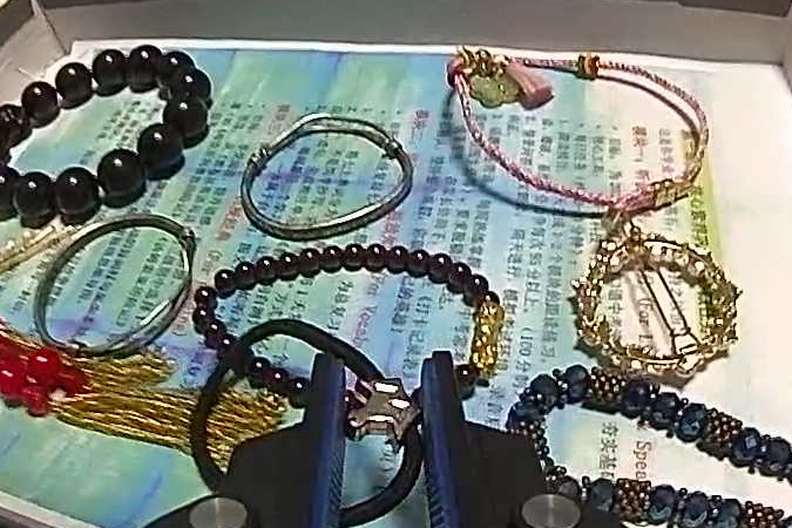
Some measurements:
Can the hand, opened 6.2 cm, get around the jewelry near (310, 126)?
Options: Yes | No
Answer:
Yes
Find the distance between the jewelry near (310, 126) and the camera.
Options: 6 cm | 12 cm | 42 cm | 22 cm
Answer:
22 cm
